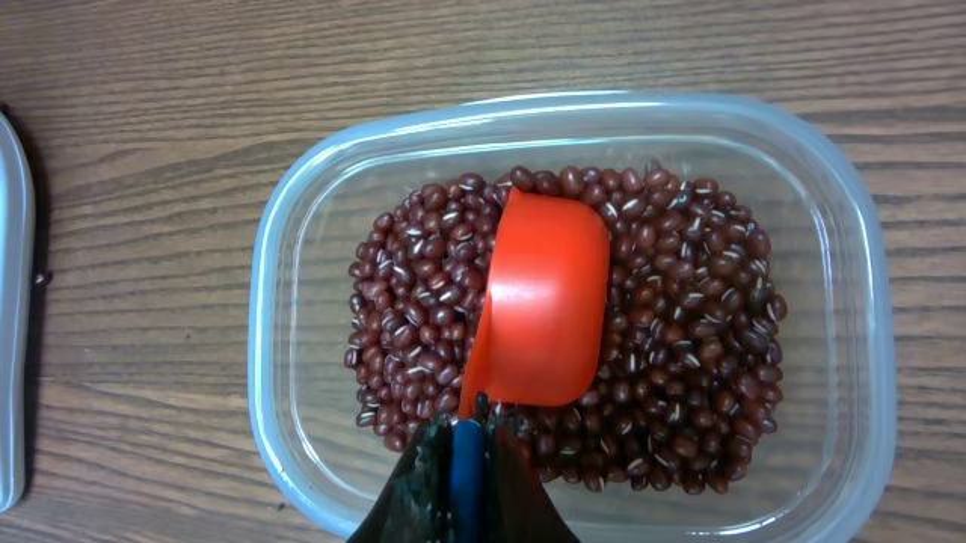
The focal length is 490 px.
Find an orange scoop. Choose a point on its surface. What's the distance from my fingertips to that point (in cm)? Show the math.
Where the fingertips would meet: pixel (477, 449), depth: about 9.5 cm
Orange scoop: pixel (532, 367), depth: about 12.8 cm
Ahead = object depth - fingertip depth = 12.8 - 9.5 = 3.3 cm
Right of the fingertips: about 1.4 cm
Down from the fingertips: about -0.9 cm
Distance = sqrt(ahead^2 + right^2 + down^2) = sqrt(3.3^2 + 1.4^2 + (-0.9)^2) = 3.7 cm
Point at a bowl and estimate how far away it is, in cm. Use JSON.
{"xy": [726, 138], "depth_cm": 11.9}
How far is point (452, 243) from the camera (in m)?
0.15
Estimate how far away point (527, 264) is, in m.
0.13
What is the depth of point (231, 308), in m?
0.23
